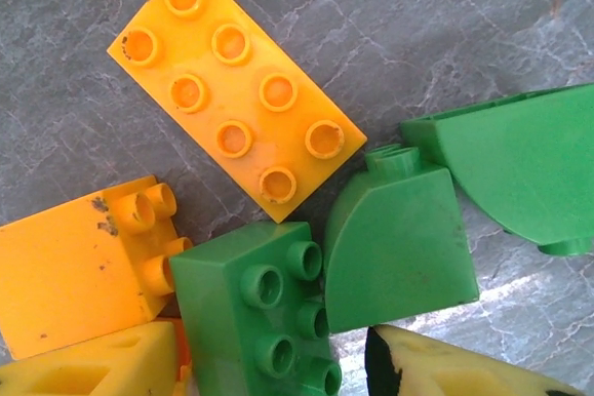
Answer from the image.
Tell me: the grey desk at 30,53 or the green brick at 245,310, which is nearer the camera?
The green brick, I think.
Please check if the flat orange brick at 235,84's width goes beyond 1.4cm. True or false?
true
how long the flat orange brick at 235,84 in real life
That's around 6.3cm.
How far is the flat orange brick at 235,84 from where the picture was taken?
Roughly 10.0cm from the viewpoint.
